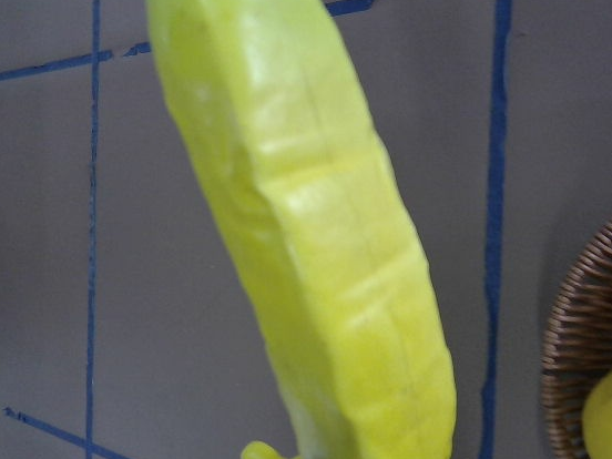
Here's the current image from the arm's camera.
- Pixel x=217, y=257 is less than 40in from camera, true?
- yes
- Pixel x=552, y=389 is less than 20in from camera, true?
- yes
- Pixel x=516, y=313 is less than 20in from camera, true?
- yes
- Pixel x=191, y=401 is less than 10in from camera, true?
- no
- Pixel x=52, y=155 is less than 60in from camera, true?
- yes
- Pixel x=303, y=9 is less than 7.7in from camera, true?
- yes
